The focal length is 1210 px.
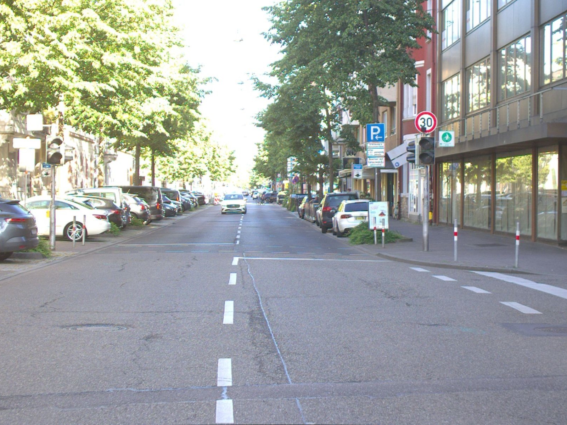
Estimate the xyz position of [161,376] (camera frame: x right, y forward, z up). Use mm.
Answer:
(-1007, 9979, -1343)

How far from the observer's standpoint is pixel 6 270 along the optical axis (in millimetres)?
22697

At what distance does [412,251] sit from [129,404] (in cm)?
2319

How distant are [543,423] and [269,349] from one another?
151 inches

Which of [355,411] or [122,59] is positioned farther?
[122,59]

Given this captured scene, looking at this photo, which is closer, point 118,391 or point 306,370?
point 118,391

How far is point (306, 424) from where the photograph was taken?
8009 millimetres

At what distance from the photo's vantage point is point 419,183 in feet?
205

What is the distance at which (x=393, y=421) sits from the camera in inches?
323

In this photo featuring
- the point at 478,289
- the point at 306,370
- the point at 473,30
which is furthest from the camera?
the point at 473,30

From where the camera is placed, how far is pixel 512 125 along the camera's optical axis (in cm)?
3519

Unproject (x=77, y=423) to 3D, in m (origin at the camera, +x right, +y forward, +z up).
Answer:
(-1.35, 7.94, -1.37)

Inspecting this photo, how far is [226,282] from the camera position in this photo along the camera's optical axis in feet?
65.3

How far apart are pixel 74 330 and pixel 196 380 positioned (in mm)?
3563

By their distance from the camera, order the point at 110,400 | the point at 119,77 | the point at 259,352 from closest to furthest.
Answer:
the point at 110,400
the point at 259,352
the point at 119,77

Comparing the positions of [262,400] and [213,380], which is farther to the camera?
[213,380]

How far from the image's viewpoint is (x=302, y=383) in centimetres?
980

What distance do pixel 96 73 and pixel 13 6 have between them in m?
17.7

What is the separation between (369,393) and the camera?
363 inches

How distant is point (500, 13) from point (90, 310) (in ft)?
100

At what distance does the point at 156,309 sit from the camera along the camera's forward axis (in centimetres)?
1539

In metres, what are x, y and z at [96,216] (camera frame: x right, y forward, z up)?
(-5.54, 35.97, -0.13)

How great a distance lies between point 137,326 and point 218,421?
570cm
